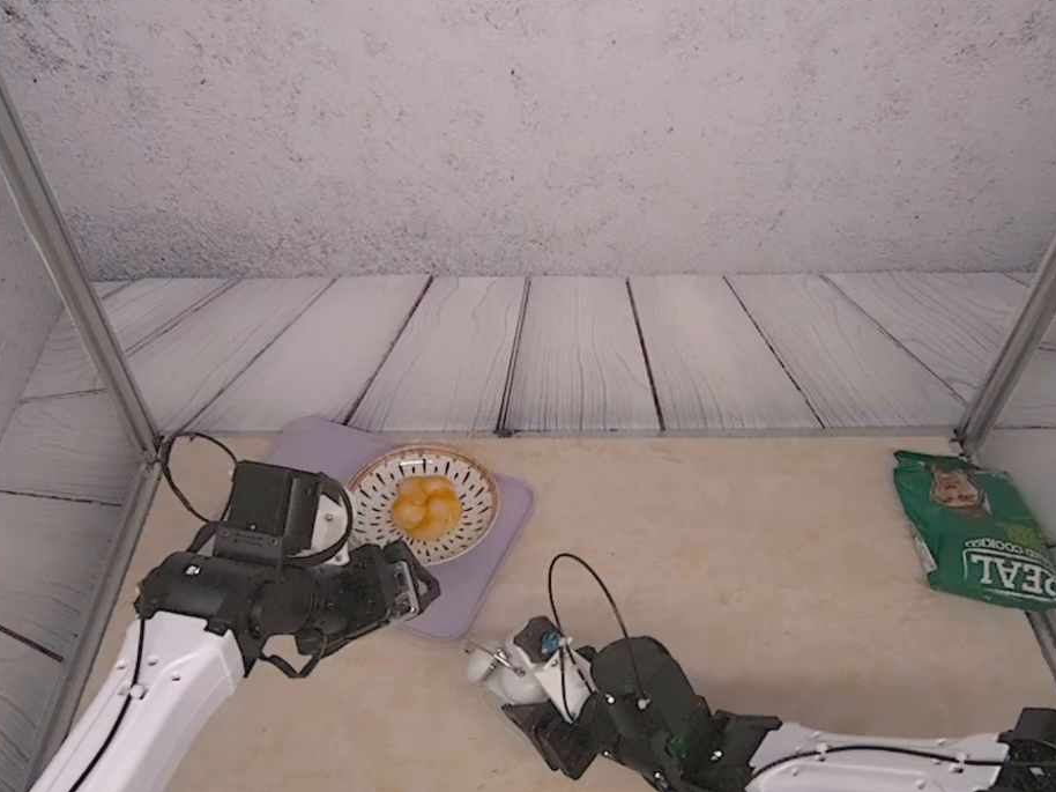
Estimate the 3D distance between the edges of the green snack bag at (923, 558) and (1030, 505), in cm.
18.6
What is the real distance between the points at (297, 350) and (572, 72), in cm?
50.0
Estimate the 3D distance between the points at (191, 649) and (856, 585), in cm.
82.1
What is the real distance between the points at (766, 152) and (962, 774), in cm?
70.6
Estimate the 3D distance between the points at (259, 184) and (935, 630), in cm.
94.1
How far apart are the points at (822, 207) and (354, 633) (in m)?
0.726
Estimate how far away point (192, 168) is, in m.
0.971
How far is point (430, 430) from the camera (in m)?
1.271
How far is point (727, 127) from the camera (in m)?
0.938
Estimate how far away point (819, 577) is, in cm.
108.4
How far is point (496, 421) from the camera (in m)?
1.258
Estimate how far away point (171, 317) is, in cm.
112.1
